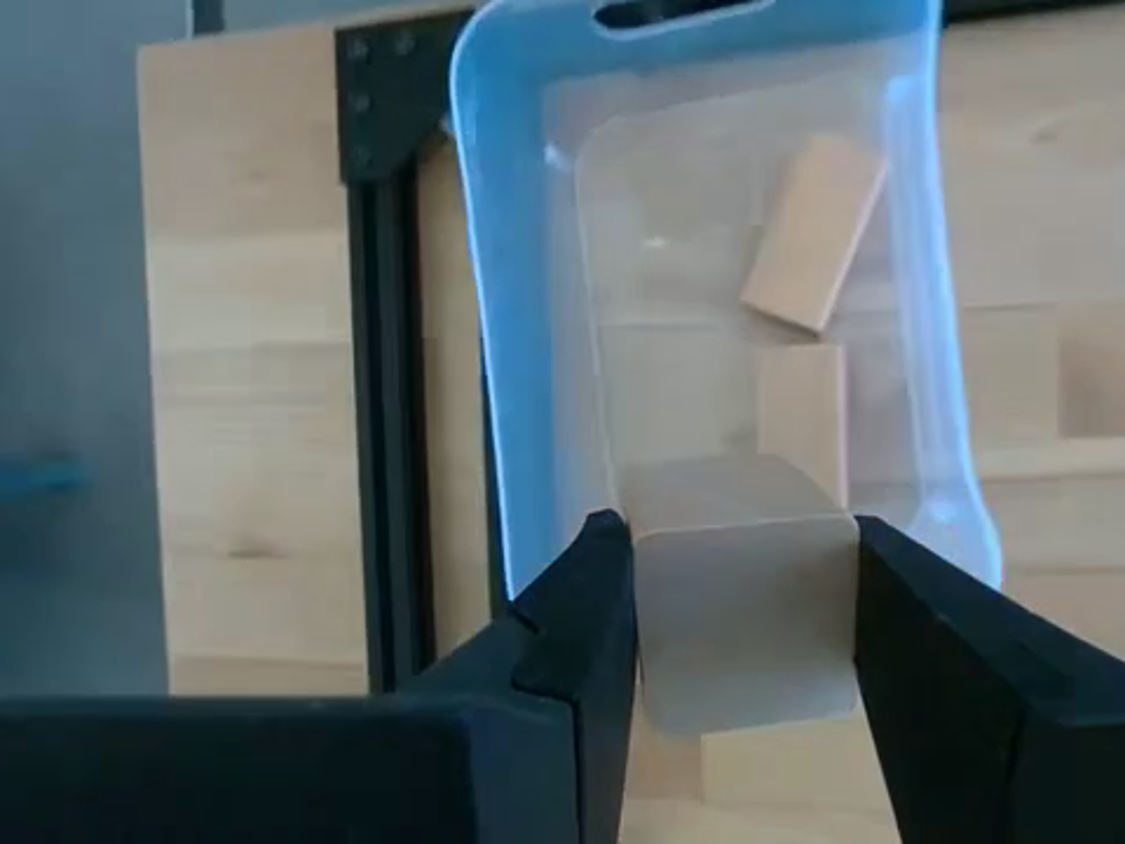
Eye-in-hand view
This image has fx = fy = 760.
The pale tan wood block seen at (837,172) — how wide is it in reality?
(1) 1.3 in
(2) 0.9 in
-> 1
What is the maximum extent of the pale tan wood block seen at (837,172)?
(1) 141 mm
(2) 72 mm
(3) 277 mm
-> 2
